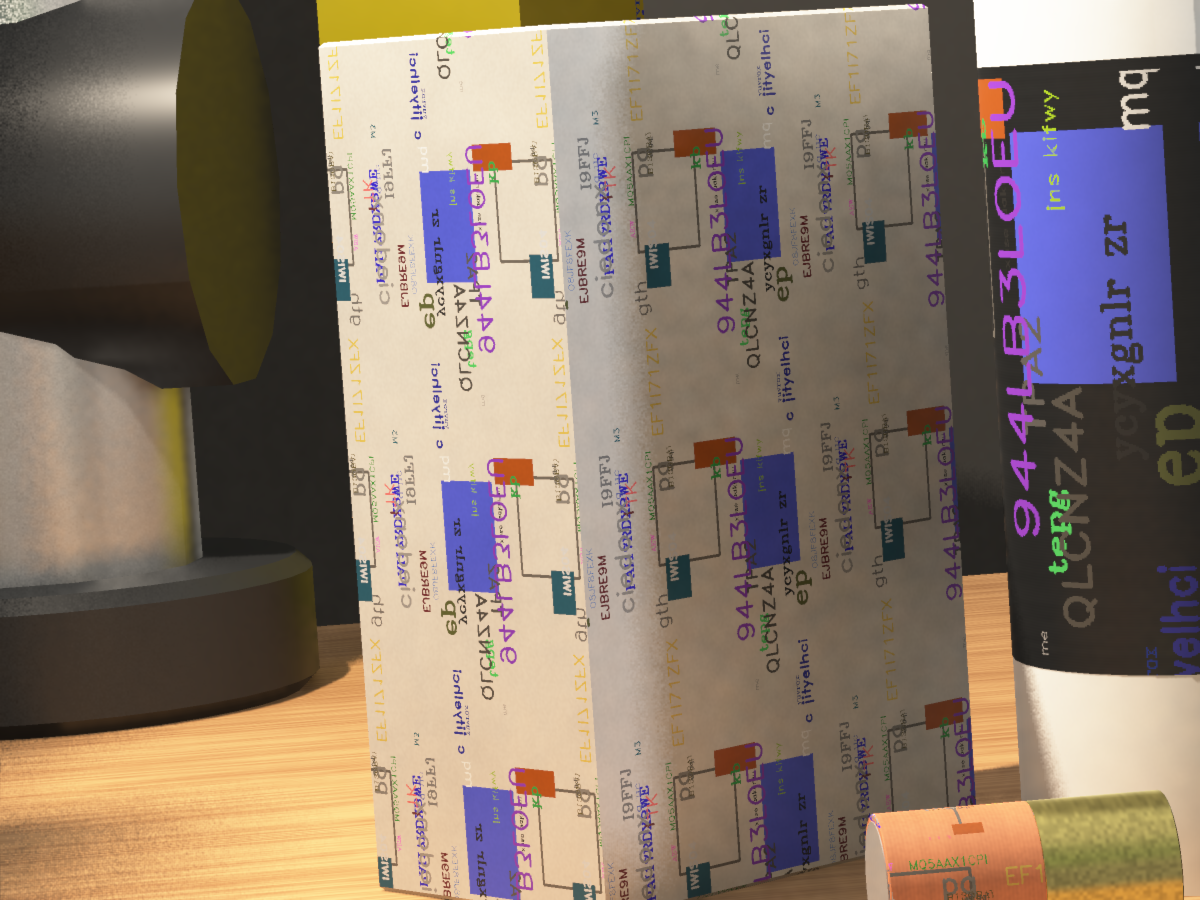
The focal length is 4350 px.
Would you say the point at (272, 197) is behind the box located at (647, 448), depth-wise, from the camera's view?
Yep
Does the point at (699, 739) lie beyond 2 m of the camera?
Nope
The point at (248, 608): less than 0.8 m from camera?
Nope
